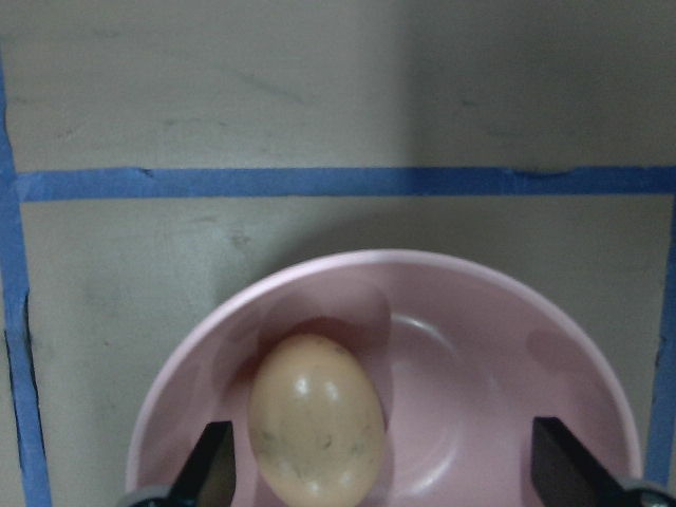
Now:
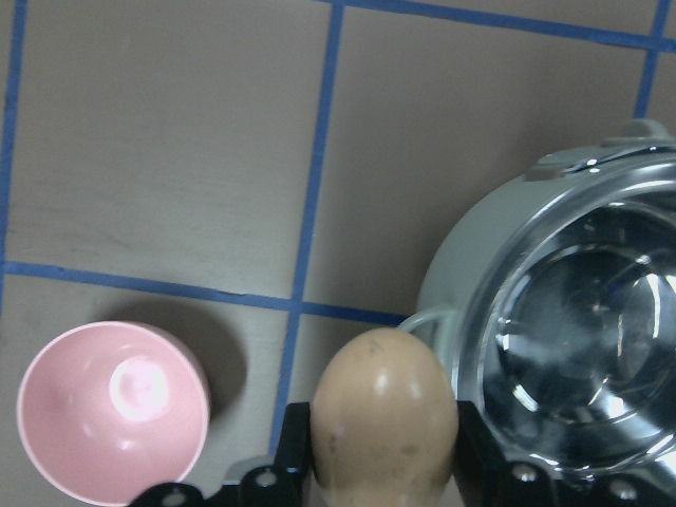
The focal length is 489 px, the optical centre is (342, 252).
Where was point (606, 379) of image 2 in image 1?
out of view
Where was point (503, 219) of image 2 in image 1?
out of view
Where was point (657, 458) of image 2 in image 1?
out of view
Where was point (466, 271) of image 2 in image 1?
out of view
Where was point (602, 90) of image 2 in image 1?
out of view
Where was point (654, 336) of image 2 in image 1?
out of view
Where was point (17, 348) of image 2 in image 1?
[79, 363]
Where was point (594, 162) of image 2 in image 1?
out of view
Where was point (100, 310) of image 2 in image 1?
[251, 252]
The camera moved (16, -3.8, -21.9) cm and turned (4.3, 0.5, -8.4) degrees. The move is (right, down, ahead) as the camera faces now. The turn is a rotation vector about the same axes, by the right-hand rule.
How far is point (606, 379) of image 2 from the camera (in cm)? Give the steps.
Match in image 1: out of view, so can't triangulate
Depth by eye ≈ 35.3 cm
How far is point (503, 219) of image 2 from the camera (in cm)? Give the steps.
Match in image 1: out of view, so can't triangulate
Depth by eye ≈ 28.1 cm
